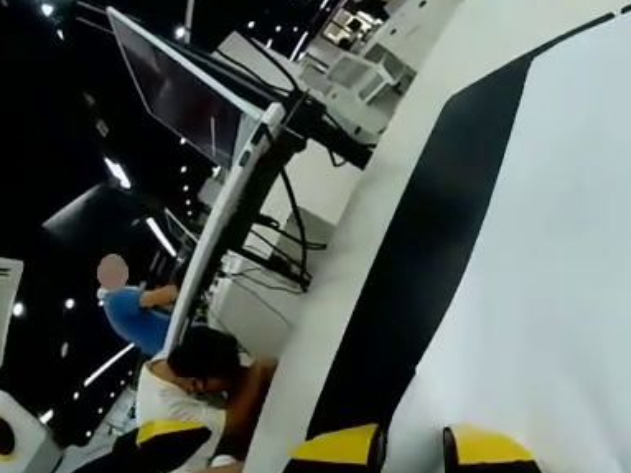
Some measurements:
> Which is closer: the point at (x=420, y=48), the point at (x=425, y=243)?
(A) the point at (x=425, y=243)
(B) the point at (x=420, y=48)
A
> Say the depth of the point at (x=289, y=348).
(A) 0.348 m
(B) 0.623 m
(C) 1.117 m
A
> What distance separates the point at (x=295, y=50) from the camera?
(A) 2.355 m
(B) 4.887 m
(C) 1.135 m
(D) 0.547 m
B
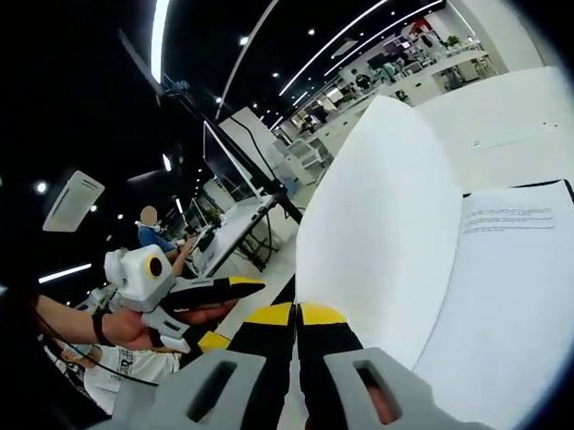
> Say the depth of the point at (x=279, y=117).
(A) 2.585 m
(B) 9.963 m
(C) 5.075 m
(D) 1.317 m
C
> What distance separates the point at (x=214, y=270) from the camera?
(A) 0.406 m
(B) 0.210 m
A
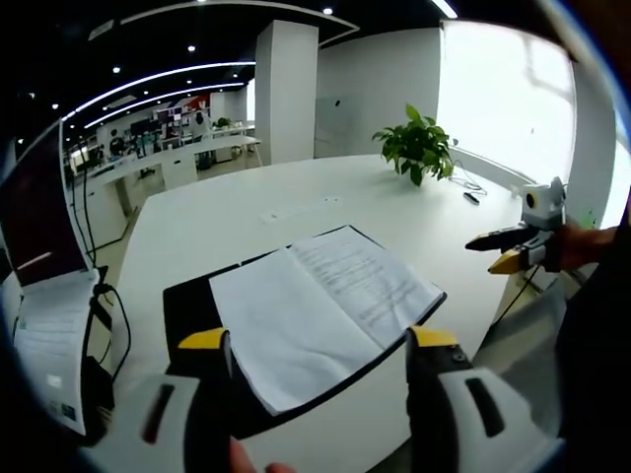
> Say the depth of the point at (x=424, y=104).
(A) 3.300 m
(B) 1.916 m
(C) 9.796 m
(D) 5.686 m
B
> What distance separates the point at (x=263, y=84) from the camera?
(A) 1.306 m
(B) 2.264 m
B
